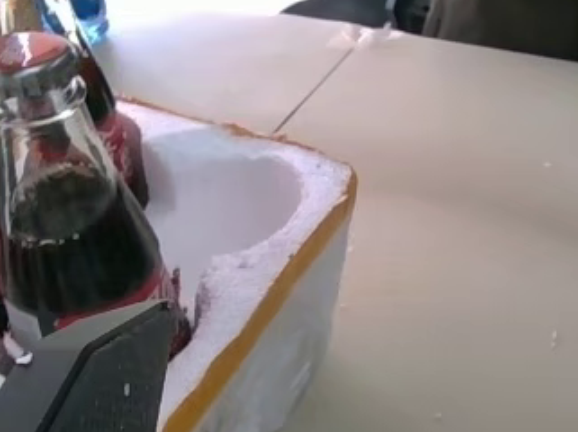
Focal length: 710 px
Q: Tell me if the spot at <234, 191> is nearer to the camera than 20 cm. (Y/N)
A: N
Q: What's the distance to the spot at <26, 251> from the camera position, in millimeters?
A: Approximately 202 mm
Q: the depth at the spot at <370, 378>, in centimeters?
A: Approximately 32.9 cm
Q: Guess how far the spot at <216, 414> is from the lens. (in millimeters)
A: Approximately 221 mm
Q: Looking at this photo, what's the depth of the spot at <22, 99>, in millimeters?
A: Approximately 184 mm
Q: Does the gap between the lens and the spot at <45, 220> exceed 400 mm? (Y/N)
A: N
